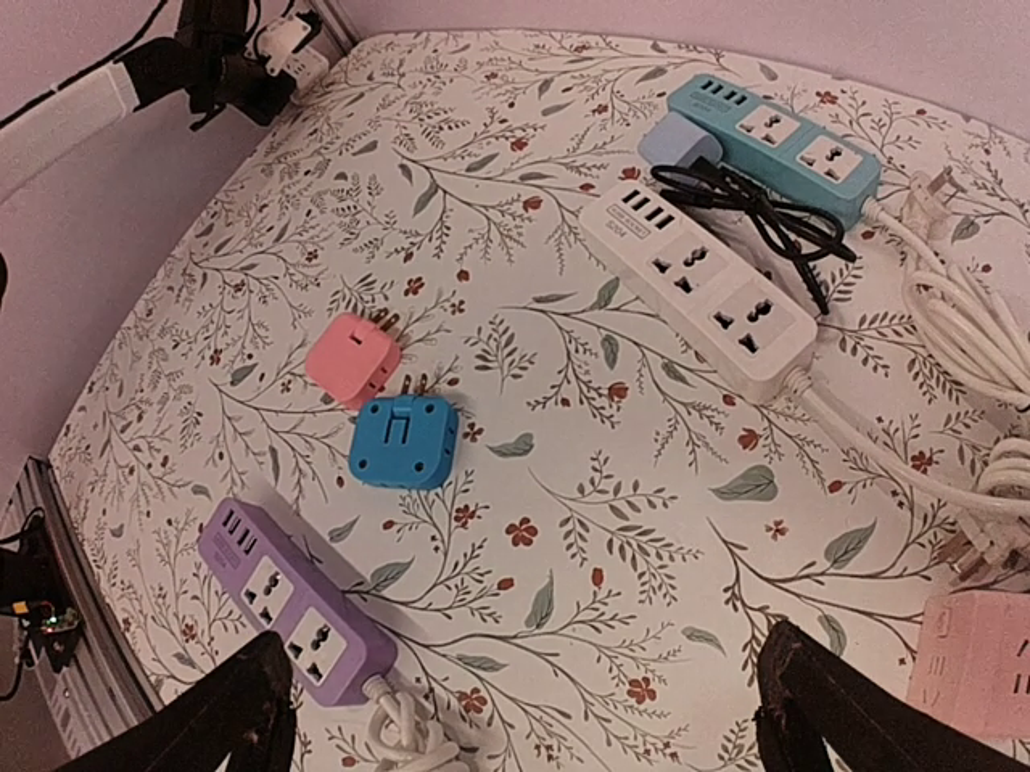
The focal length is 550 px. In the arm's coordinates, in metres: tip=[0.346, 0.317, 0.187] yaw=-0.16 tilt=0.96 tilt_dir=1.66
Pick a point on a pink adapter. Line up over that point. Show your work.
Pink adapter: at (356, 357)
Going straight down, the gripper lands at: (643, 649)
Gap right in the picture ≈ -0.168 m
Gap up in the picture ≈ 0.188 m
Picture right, in the arm's axes = (cos(yaw), sin(yaw)) = (cos(-0.16), sin(-0.16)) = (0.987, -0.159)
Picture up, in the arm's axes = (-sin(yaw), cos(yaw)) = (0.159, 0.987)
Move = gap right × picture right + gap up × picture up = -0.168 × (0.987, -0.159) + 0.188 × (0.159, 0.987) = (-0.136, 0.212) m
Target = tip + move = (0.346, 0.317) + (-0.136, 0.212) = (0.210, 0.529) m
Distance to move = √((-0.136)² + 0.212²) = 0.252 m
Already lined up (within 0.02 m)? 0.252 ≥ 0.02, so no
